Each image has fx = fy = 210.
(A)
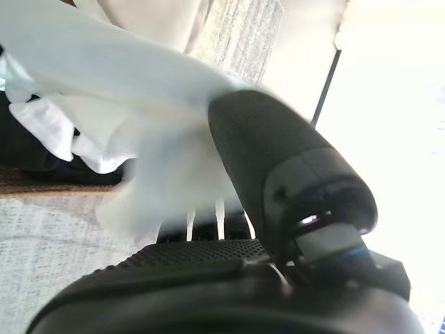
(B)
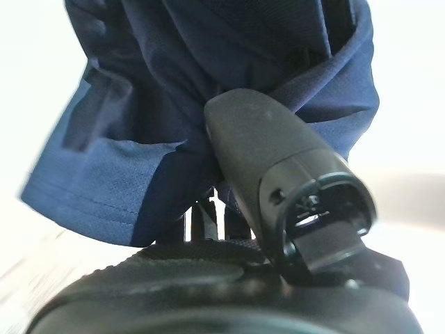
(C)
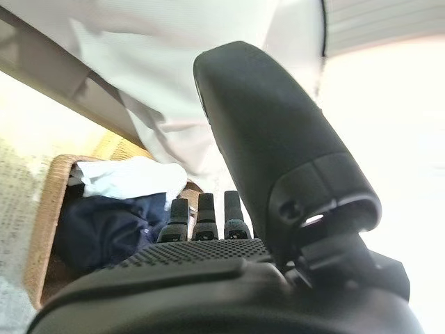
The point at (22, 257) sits 63 cm from the camera.
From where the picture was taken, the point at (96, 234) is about 45 cm away.
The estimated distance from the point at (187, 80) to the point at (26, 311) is 84 cm.
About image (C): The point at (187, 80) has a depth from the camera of 49 cm.
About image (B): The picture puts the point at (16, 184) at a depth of 37 cm.
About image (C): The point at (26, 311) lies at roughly 64 cm from the camera.
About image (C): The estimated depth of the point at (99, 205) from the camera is 46 cm.
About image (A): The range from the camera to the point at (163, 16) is 46 cm.
